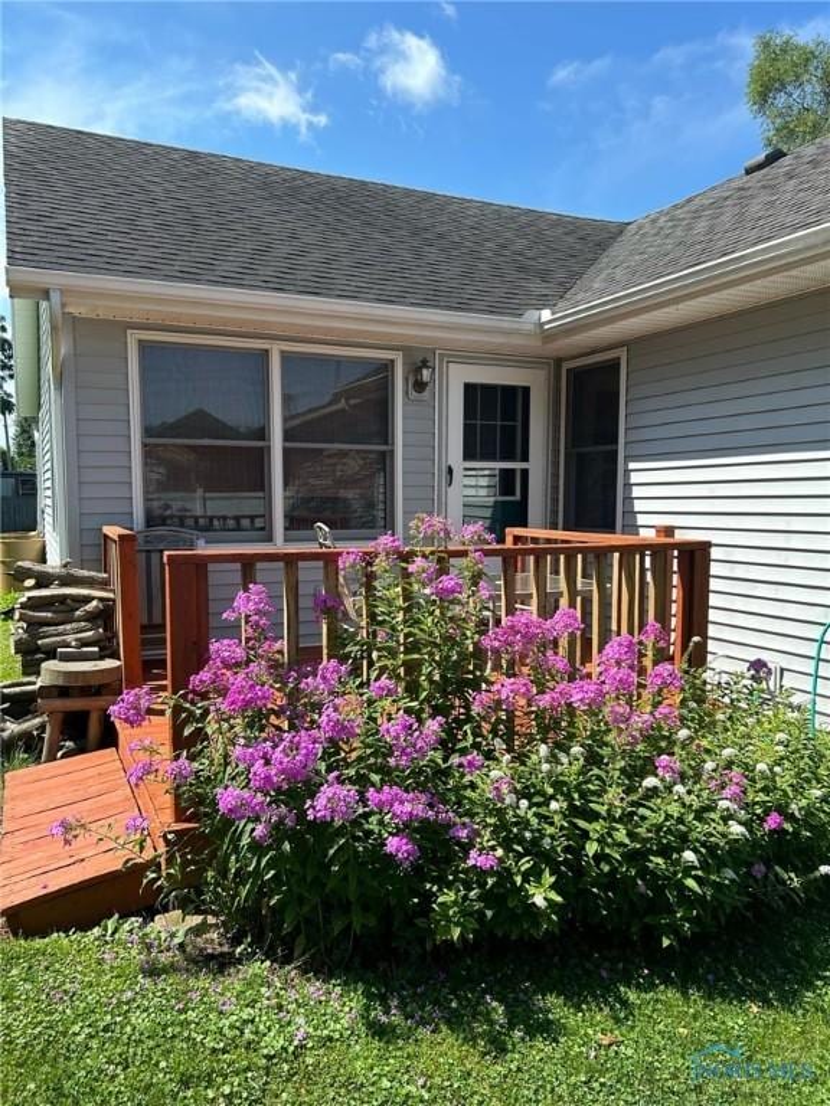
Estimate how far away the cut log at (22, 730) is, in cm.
446.5
